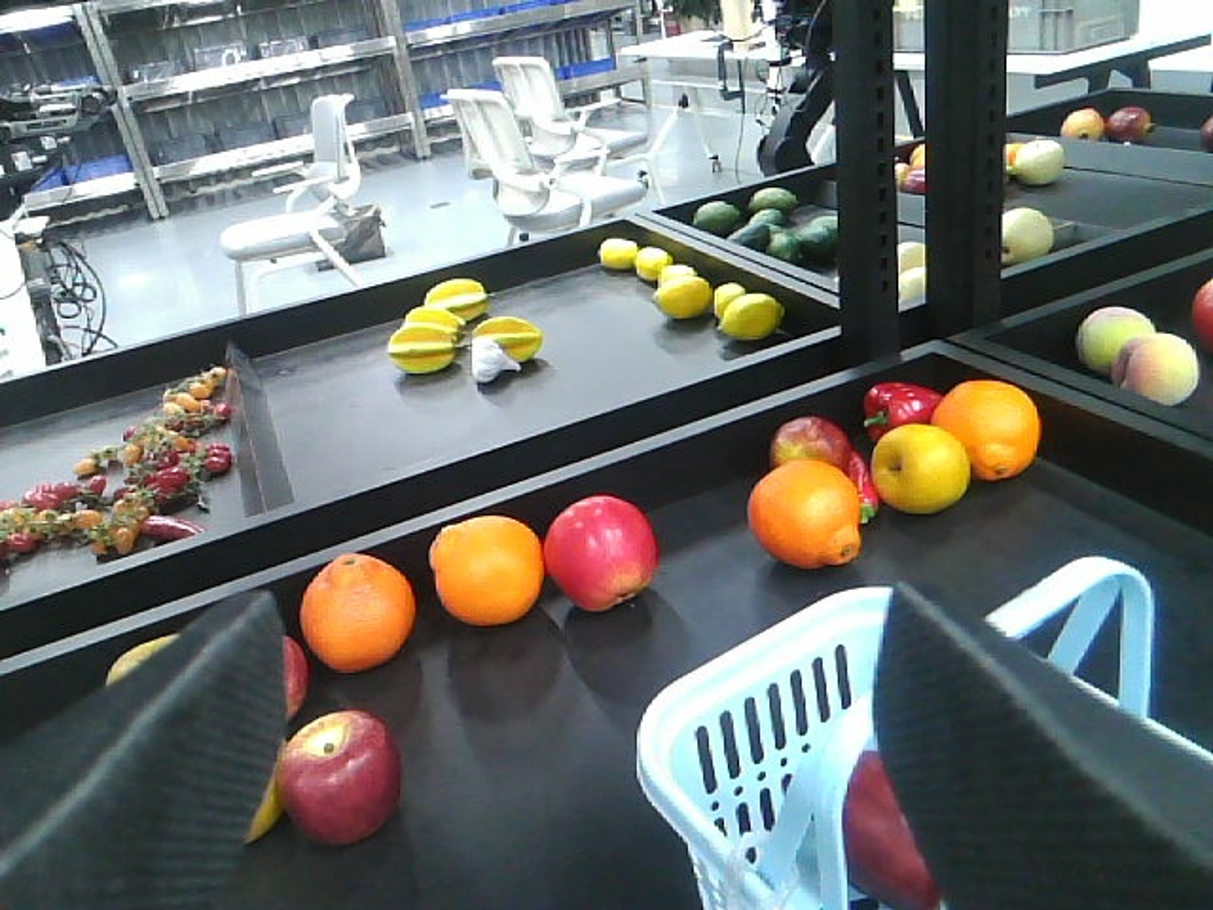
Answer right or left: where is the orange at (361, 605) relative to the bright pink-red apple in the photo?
left
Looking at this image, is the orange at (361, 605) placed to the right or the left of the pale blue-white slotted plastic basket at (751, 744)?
left
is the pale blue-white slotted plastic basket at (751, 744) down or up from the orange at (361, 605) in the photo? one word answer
down
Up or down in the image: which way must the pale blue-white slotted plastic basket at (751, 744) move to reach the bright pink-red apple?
up
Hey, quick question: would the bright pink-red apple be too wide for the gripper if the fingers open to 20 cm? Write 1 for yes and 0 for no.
0
